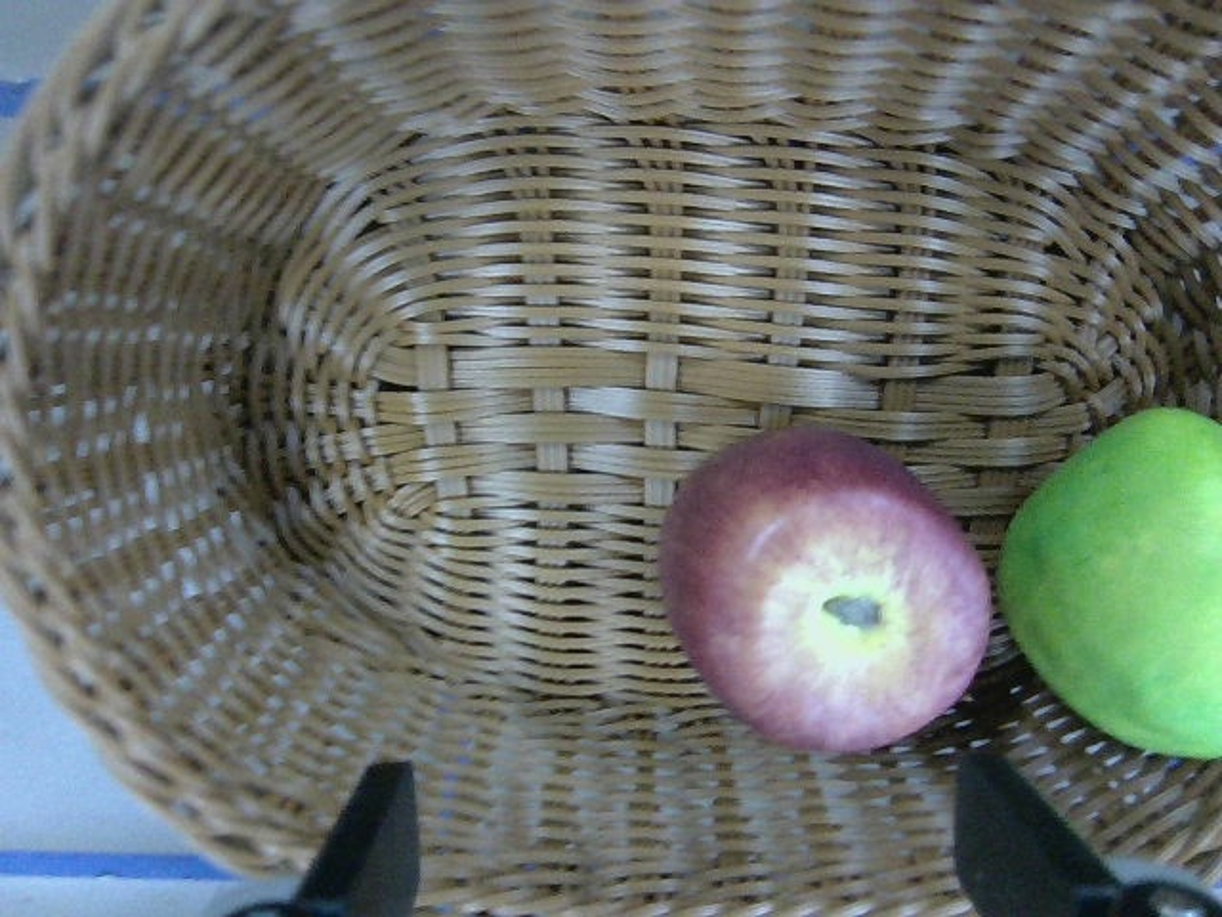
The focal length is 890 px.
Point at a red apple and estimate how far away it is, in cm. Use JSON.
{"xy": [825, 591], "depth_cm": 18.1}
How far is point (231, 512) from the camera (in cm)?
23.9
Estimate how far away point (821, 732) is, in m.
0.188
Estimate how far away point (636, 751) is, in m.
0.252
